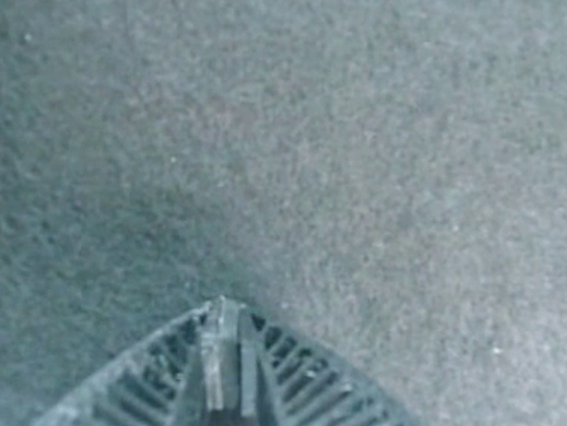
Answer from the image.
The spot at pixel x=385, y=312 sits 13.2 cm from the camera.
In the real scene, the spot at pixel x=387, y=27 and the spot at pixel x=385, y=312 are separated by 5.4 cm, point to point.
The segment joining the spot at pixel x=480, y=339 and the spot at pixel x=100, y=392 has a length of 6.7 cm.
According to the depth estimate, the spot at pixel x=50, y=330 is 12.8 cm from the camera.
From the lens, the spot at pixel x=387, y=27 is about 12.8 cm away.
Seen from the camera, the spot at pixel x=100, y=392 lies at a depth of 10.7 cm.
